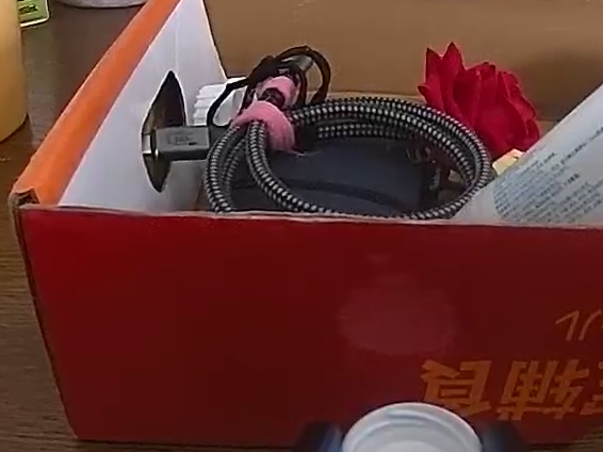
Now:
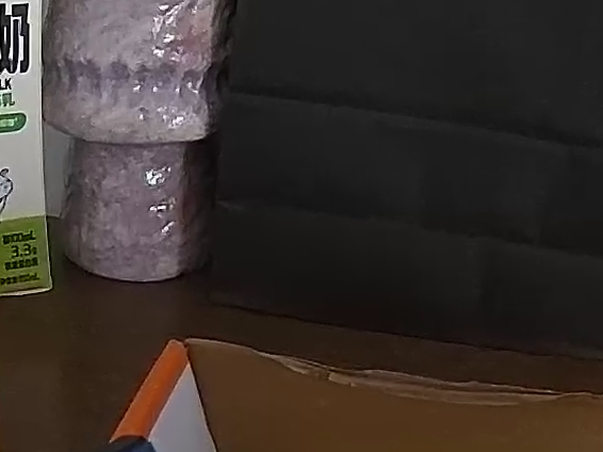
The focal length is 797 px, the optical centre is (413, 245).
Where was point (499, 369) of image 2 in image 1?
hidden
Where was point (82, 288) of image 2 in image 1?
[72, 21]
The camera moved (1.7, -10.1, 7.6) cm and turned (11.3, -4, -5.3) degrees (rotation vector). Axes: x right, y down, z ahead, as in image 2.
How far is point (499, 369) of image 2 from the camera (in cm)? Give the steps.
Match in image 1: hidden, so can't triangulate
Depth: about 45.1 cm
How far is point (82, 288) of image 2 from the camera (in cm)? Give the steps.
Match in image 1: (72, 21)
Lens distortion: too large to triangulate
Depth: about 45.9 cm
